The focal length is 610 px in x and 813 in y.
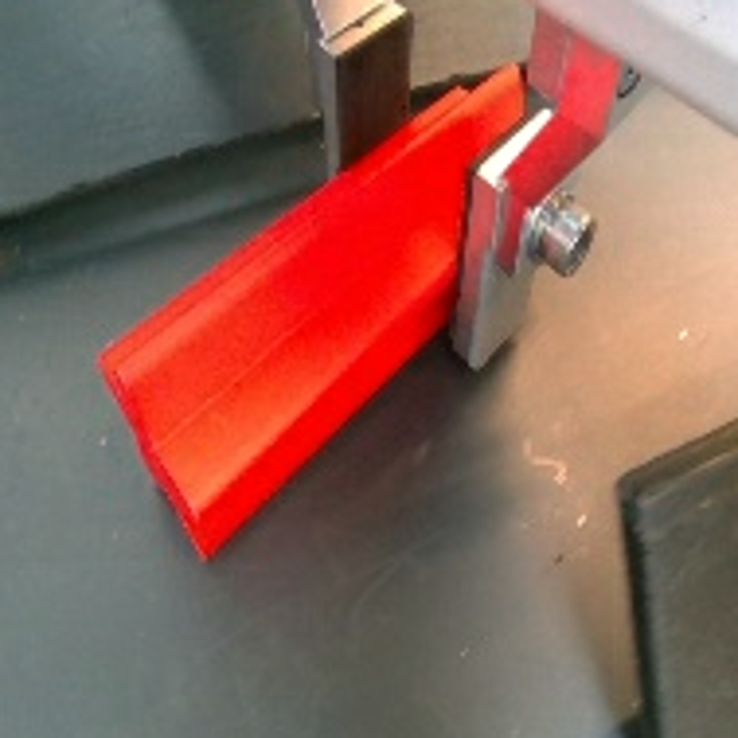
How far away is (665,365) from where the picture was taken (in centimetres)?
14.3

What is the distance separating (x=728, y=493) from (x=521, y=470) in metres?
0.047

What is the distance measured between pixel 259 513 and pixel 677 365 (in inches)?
3.93

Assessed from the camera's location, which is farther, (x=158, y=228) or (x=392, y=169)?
(x=158, y=228)

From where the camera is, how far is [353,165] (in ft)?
0.460

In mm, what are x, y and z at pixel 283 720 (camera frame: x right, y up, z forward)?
(-15, -46, 105)

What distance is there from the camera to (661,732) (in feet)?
0.292

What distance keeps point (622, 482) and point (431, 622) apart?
43 mm

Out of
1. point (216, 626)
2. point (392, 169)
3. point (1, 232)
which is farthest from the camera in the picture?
point (1, 232)

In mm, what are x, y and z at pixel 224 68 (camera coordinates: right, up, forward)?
(-39, 62, 169)

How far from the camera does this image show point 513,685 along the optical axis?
0.352ft

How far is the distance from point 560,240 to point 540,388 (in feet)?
0.101

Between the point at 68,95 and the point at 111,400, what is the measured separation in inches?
2.57

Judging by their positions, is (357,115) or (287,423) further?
(357,115)

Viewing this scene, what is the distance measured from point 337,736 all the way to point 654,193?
0.142 metres

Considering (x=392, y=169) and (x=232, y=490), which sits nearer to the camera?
(x=232, y=490)

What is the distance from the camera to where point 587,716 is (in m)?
0.104

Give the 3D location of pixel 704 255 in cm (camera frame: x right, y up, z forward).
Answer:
(9.0, 2.3, 16.1)

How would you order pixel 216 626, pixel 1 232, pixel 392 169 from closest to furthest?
pixel 216 626 → pixel 392 169 → pixel 1 232

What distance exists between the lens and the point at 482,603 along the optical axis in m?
0.115

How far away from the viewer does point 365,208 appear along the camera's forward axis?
13.5 centimetres

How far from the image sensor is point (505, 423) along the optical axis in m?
0.135

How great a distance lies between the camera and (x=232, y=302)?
0.389 feet
